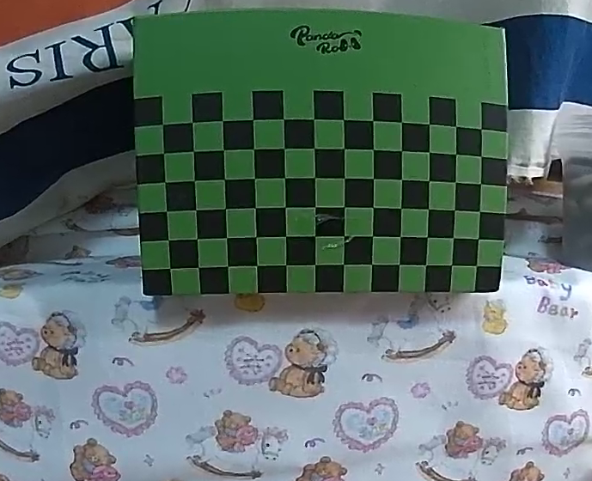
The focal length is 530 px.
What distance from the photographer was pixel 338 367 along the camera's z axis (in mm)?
267

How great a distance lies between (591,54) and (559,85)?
6.0 centimetres

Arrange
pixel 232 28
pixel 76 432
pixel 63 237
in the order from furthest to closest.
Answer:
pixel 63 237
pixel 76 432
pixel 232 28

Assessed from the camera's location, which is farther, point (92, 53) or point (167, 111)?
point (92, 53)

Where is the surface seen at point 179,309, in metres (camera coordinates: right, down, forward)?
(-0.058, 0.034, 0.258)

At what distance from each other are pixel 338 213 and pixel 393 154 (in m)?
0.037

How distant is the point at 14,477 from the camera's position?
26.0 centimetres

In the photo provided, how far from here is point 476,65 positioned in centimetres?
23.0

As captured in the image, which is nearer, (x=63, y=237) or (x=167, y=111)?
(x=167, y=111)

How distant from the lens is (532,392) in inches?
10.88

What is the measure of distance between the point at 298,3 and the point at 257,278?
0.200 metres

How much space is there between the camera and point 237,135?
227mm

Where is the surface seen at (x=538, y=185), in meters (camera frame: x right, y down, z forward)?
(0.187, -0.049, 0.380)

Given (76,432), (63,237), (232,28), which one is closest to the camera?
(232,28)

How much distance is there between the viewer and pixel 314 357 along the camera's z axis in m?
0.264

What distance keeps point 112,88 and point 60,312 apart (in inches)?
5.54

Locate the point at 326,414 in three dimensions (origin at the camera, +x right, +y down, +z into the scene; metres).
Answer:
(0.017, 0.092, 0.269)

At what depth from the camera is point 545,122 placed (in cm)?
30.6

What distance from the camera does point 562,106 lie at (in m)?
0.322

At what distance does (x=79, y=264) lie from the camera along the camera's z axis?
0.317 meters

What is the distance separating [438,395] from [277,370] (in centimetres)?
9.1

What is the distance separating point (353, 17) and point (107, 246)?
9.14 inches
